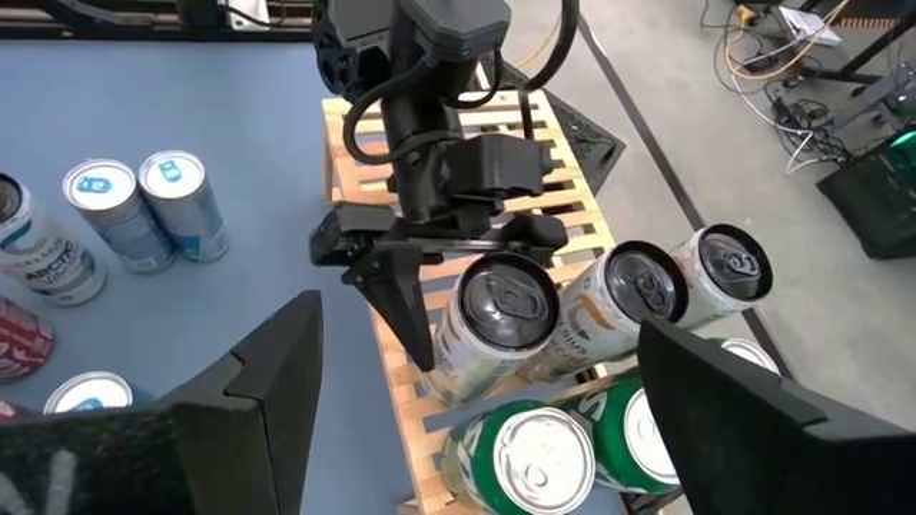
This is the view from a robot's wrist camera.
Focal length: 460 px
From the camera's view, relative to the silver can at pixel (103, 195), the green can at pixel (634, 467) is on the right.
Shifting the silver can at pixel (103, 195) onto where the black lid at pixel (507, 292) is means going, along the camera's axes, 32.9 cm right, 7.3 cm down and 13.4 cm back.
Relative to the silver can at pixel (103, 195), the green can at pixel (634, 467) in camera depth is closer.
Vertical direction of the silver can at pixel (103, 195) from the green can at pixel (634, 467) in the frame: up
